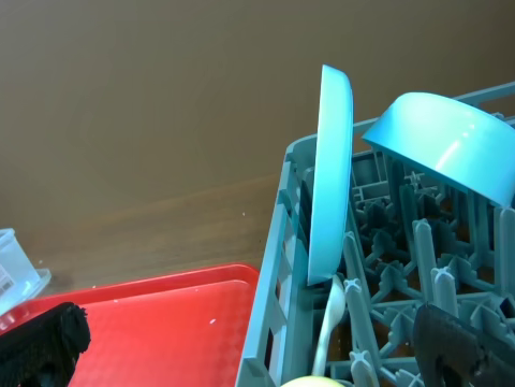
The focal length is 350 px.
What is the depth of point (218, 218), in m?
0.562
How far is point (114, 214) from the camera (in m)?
0.746
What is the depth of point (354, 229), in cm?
32.3
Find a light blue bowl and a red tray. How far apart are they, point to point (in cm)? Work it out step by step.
Light blue bowl: pixel (461, 146), depth ≈ 21.8 cm
Red tray: pixel (168, 321), depth ≈ 38.3 cm
Gap across the image ≈ 28.1 cm
Depth gap = 38.3 - 21.8 = 16.5 cm
Total distance = √(gap across the image² + depth gap²) = √(28.1² + 16.5²) = 32.6 cm
